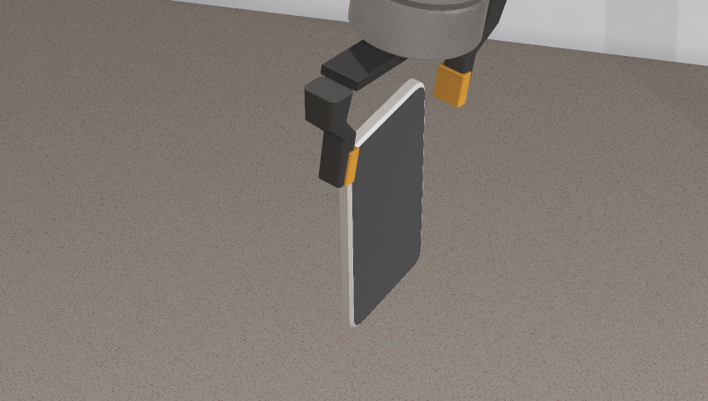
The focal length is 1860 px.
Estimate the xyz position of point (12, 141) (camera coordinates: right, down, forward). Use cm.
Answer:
(-62.2, -10.7, 339.3)

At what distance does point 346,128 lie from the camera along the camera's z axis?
892 mm

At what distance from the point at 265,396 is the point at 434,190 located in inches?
30.89

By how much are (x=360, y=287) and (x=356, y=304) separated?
1.1cm

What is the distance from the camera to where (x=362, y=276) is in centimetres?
99.5

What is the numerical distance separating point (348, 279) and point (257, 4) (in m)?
3.252

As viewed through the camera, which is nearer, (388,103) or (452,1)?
(452,1)

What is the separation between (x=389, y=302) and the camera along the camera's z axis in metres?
2.713

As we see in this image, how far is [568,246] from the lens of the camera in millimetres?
2900

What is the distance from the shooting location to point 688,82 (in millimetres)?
3668

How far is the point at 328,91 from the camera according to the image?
87.5 centimetres

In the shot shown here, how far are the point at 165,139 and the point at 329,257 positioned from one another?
639mm

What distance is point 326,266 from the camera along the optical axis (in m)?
2.839

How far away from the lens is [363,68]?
88.4cm

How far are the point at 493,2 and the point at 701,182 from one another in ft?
7.373

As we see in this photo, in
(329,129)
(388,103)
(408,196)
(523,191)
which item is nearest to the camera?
(329,129)

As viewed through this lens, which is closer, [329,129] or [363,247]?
[329,129]

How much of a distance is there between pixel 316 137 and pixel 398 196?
2407mm

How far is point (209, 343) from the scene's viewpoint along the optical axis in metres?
2.590

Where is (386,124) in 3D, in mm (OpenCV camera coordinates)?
(17, -38, 938)

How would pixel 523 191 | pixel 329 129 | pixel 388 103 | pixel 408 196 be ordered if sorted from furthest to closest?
pixel 523 191
pixel 408 196
pixel 388 103
pixel 329 129

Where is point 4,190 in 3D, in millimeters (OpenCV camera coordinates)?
(-593, -16, 3158)

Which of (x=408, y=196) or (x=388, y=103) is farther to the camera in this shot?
(x=408, y=196)
